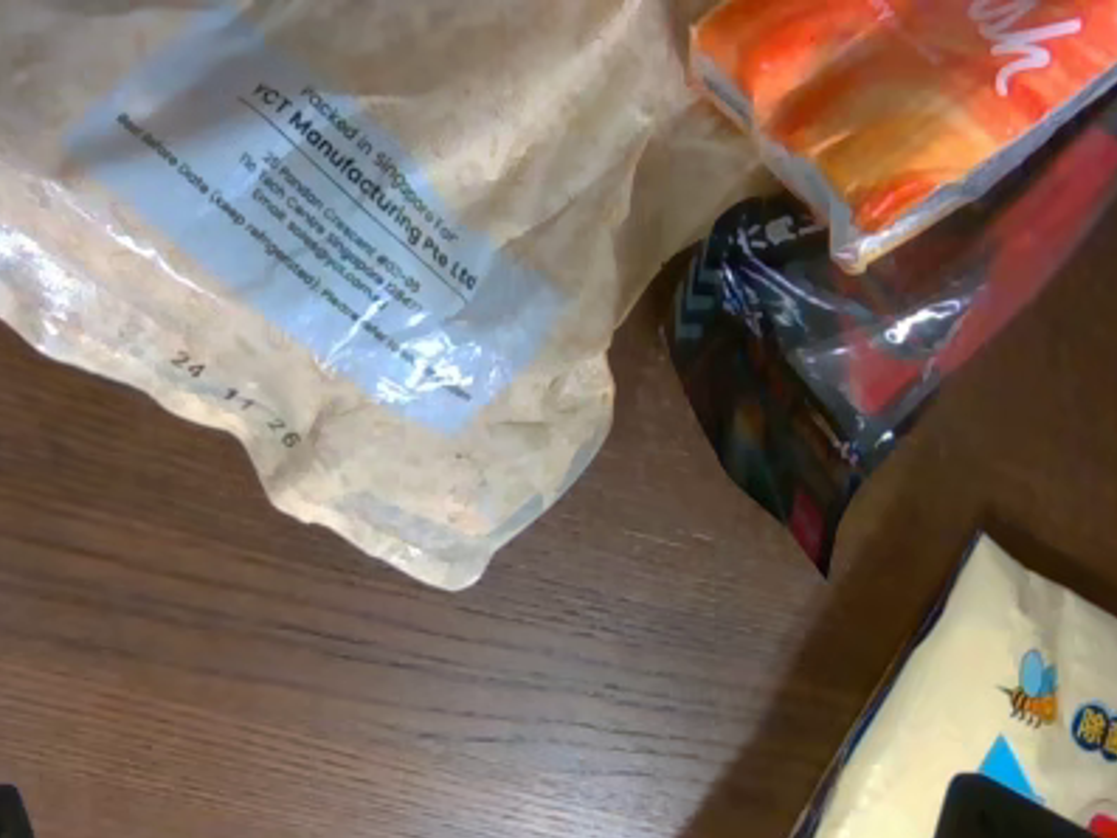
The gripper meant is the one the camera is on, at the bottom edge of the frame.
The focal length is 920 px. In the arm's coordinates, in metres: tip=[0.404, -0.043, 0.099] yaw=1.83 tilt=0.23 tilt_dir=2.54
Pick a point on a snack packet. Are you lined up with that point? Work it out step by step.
Snack packet: at (1036, 698)
Going straight down, the gripper lands at: (406, 537)
Gap right in the image ≈ 0.148 m
Gap up in the image ≈ -0.046 m
Image right, in the arm's axes = (cos(yaw), sin(yaw)) = (cos(1.83), sin(1.83)) = (-0.256, 0.967)
Image up, in the arm's axes = (-sin(yaw), cos(yaw)) = (-0.967, -0.256)
Move = gap right × image right + gap up × image up = 0.148 × (-0.256, 0.967) + (-0.046) × (-0.967, -0.256) = (0.007, 0.155) m
New position = tip + move = (0.404, -0.043) + (0.007, 0.155) = (0.411, 0.112) m
Length of the move = √(0.007² + 0.155²) = 0.155 m
Lined up (within 0.02 m)? 0.155 ≥ 0.02, so no
